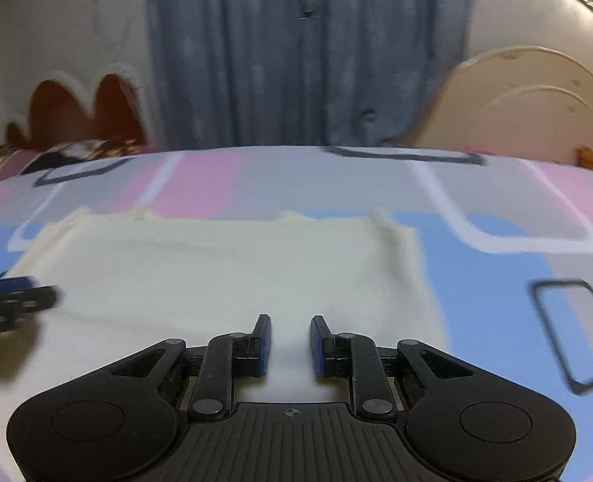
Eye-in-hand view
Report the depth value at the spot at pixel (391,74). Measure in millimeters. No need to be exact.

951 mm, roughly.

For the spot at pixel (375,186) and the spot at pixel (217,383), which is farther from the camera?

The spot at pixel (375,186), it's more distant.

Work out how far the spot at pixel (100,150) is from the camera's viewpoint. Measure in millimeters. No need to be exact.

That's 1042 mm.

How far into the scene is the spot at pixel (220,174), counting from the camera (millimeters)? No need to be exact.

Roughly 343 mm from the viewpoint.

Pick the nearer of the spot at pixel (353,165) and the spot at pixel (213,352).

The spot at pixel (213,352) sits closer.

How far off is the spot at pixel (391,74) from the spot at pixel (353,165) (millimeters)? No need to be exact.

Just about 877 mm.

